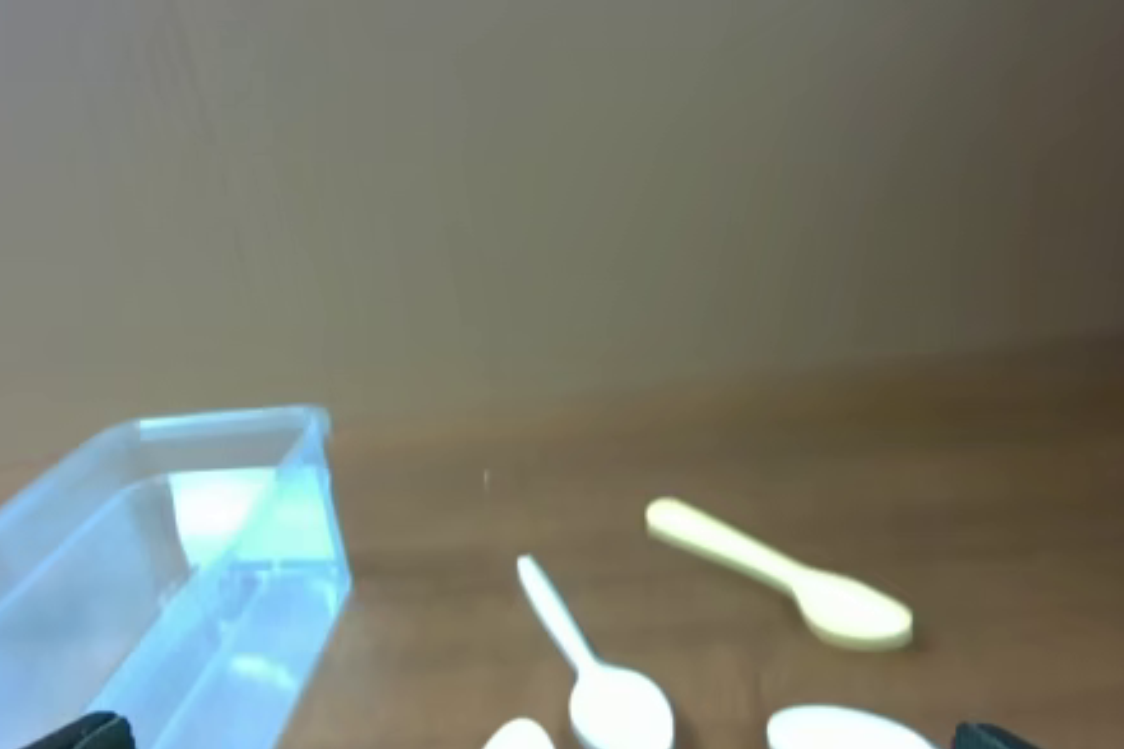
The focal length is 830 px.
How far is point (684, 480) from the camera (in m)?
0.502
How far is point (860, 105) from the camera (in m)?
0.528
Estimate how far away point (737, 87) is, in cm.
52.4
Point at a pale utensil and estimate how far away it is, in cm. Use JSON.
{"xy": [857, 615], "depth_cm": 36.4}
